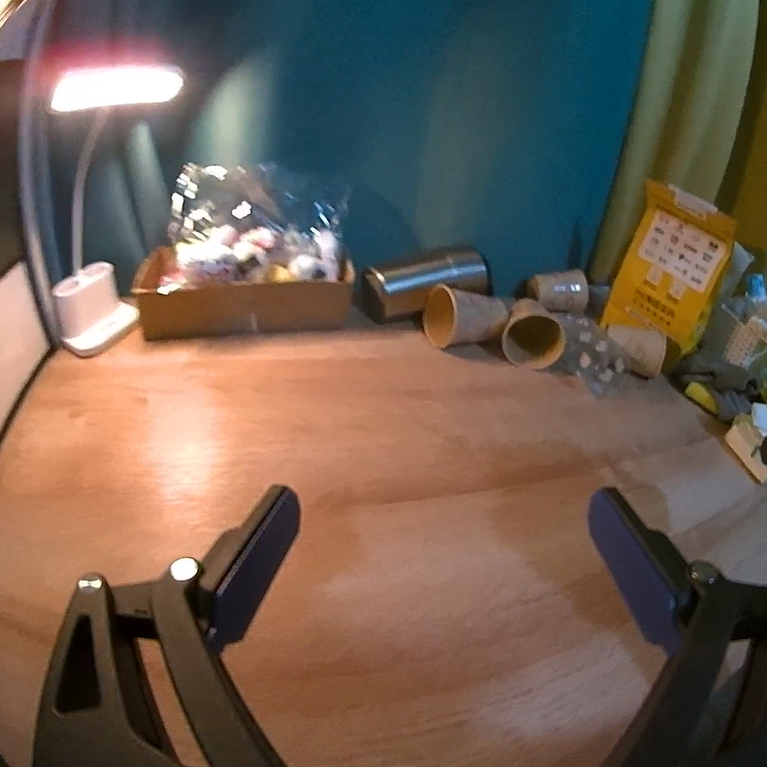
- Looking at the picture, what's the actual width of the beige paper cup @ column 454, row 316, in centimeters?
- 6.1 cm
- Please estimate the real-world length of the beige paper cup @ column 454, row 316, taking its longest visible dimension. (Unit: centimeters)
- 9.9 cm
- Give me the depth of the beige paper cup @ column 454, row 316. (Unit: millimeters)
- 415 mm
